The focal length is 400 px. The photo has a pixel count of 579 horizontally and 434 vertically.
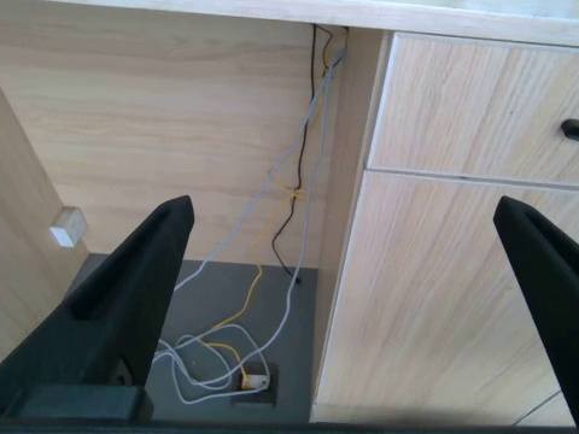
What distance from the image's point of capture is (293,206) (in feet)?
3.704

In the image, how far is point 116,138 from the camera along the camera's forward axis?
3.415 ft

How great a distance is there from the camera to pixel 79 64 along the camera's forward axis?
91.6 centimetres

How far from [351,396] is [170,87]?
0.756 metres

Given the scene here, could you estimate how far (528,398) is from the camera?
2.364ft

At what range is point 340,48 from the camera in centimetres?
79.4

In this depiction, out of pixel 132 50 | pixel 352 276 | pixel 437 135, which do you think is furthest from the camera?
pixel 132 50

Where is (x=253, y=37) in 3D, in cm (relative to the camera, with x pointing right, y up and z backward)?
(-6.8, 35.4, -82.7)

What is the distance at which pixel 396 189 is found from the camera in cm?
38.1

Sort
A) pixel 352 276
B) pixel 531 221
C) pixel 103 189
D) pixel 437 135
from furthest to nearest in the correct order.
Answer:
pixel 103 189 > pixel 352 276 > pixel 437 135 > pixel 531 221

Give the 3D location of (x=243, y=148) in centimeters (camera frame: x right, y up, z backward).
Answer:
(-11.0, 16.5, -101.7)

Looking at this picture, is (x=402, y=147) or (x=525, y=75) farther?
(x=402, y=147)

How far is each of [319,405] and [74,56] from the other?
896 mm

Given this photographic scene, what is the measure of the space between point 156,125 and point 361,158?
75.9 cm

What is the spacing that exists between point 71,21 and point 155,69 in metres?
0.170

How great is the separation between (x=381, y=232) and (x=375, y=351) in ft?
0.940

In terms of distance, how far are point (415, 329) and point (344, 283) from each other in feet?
0.500

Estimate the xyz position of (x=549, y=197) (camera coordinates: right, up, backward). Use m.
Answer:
(0.245, 0.018, -0.369)

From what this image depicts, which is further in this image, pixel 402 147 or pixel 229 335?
pixel 229 335

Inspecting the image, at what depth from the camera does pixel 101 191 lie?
1.178 metres

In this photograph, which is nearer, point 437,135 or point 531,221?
point 531,221

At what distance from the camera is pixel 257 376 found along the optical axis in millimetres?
1090

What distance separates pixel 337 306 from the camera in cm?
54.5
